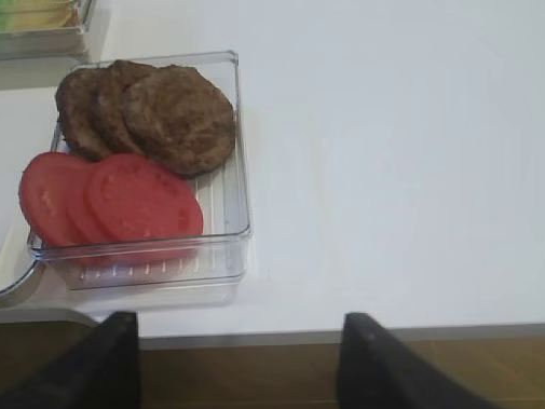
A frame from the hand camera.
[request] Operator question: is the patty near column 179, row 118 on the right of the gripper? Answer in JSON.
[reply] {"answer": false}
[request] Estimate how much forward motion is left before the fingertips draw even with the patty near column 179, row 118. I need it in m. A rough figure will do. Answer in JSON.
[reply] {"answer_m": 0.29}
